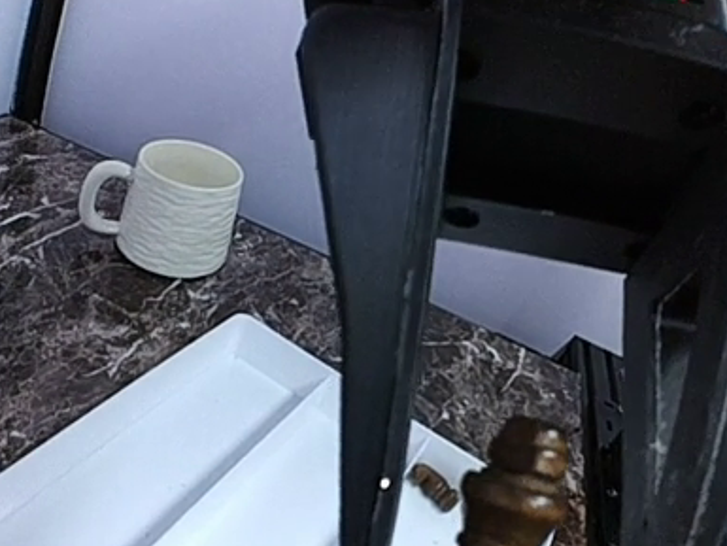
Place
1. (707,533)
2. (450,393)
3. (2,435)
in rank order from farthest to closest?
(450,393)
(2,435)
(707,533)

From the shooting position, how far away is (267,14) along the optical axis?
0.649 m

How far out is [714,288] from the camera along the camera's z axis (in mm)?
86

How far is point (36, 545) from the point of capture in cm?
28.6

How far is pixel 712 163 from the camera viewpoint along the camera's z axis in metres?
0.097

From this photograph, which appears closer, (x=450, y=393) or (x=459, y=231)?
(x=459, y=231)

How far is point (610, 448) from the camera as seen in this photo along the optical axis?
53.5 cm

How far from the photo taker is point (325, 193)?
0.085 meters

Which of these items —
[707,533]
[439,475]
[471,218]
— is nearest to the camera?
[707,533]

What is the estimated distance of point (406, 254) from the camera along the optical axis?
3.24 inches

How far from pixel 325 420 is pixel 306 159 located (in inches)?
13.50

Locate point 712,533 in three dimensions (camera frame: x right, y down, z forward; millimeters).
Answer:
(48, 35, 75)

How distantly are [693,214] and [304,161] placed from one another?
24.55 inches

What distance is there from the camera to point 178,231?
0.505m

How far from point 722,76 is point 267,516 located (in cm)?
34.3

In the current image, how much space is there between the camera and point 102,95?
729 mm

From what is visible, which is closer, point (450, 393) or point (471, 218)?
point (471, 218)

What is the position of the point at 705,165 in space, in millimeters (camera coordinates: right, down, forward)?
(58, -20, 100)

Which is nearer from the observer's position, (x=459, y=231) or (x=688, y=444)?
(x=688, y=444)

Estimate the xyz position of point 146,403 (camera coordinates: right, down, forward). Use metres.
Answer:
(-0.136, 0.079, 0.384)

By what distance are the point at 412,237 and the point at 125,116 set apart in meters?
0.738

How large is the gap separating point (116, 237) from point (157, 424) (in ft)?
0.718
